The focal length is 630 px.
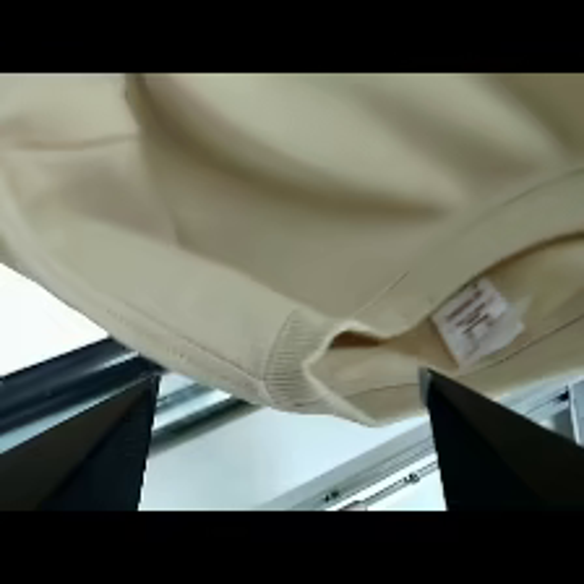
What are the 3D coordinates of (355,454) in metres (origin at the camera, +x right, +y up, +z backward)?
(0.054, -0.100, -0.407)

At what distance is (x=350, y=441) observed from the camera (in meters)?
0.404

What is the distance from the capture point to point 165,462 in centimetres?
35.9

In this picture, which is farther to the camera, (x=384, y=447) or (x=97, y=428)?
(x=384, y=447)

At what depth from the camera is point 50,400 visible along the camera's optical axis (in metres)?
0.335

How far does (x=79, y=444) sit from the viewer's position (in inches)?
3.43

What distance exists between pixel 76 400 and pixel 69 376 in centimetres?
1.4

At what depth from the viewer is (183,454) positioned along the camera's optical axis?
1.189 ft

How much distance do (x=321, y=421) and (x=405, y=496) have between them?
8.7cm

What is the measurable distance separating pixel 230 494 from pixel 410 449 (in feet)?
0.420

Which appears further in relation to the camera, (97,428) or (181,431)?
(181,431)

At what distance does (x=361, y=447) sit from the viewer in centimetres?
40.8

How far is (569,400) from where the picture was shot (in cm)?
46.5

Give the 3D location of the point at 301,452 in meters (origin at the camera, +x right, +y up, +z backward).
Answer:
(0.018, -0.094, -0.390)

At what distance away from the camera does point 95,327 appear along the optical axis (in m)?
0.338

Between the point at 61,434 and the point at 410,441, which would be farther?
the point at 410,441

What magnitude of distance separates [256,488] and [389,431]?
96 mm

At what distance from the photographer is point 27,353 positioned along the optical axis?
1.069 feet

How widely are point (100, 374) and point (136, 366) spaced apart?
2.0cm

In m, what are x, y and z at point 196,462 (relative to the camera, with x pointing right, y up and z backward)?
(-0.044, -0.094, -0.366)

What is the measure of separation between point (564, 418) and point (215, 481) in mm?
270
